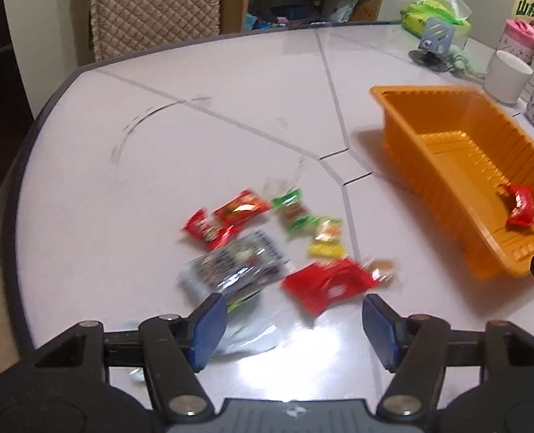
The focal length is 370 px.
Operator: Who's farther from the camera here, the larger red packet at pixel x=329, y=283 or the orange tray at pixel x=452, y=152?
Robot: The orange tray is more distant.
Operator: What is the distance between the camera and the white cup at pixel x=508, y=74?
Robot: It's roughly 53.8 cm from the lens.
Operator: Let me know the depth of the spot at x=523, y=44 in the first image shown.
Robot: I'd say 55.8 cm.
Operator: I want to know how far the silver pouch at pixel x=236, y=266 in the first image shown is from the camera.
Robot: 28.8 cm, roughly.
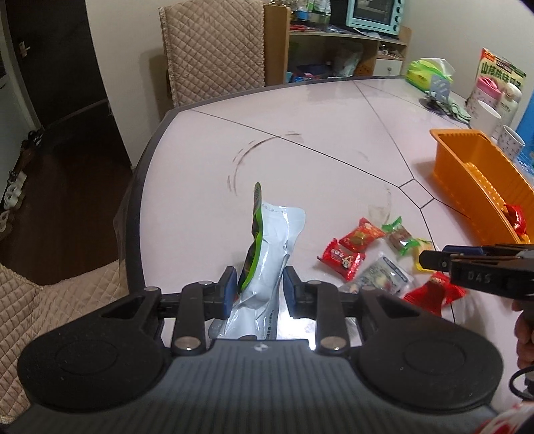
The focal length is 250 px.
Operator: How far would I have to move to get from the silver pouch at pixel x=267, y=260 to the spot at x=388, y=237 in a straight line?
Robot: Best guess: 17.4 cm.
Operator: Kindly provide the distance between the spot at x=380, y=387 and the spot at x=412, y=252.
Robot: About 25.7 cm apart.
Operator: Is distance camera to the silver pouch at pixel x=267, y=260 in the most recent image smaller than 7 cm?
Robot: No
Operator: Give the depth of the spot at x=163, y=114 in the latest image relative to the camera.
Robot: 122.5 cm or so.
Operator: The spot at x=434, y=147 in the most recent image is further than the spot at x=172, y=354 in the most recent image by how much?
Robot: The spot at x=434, y=147 in the most recent image sits 33.8 cm further back.
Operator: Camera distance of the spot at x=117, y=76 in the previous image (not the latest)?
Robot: Maybe 49.7 cm.
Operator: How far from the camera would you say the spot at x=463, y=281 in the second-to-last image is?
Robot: It's roughly 32.4 cm from the lens.
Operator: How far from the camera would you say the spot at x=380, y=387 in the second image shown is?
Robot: Roughly 4.0 cm.
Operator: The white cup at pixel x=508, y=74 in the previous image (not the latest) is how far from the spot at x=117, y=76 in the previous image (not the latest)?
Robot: It comes to 68.3 cm.
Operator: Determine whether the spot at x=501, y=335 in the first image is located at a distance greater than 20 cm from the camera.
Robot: No
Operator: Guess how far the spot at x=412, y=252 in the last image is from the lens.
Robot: The spot at x=412, y=252 in the last image sits about 24.8 cm away.
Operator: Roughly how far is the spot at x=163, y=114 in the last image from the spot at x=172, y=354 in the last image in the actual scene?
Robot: Estimated: 139.8 cm.
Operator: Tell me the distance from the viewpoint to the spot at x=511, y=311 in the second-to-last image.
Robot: I'd estimate 30.4 cm.
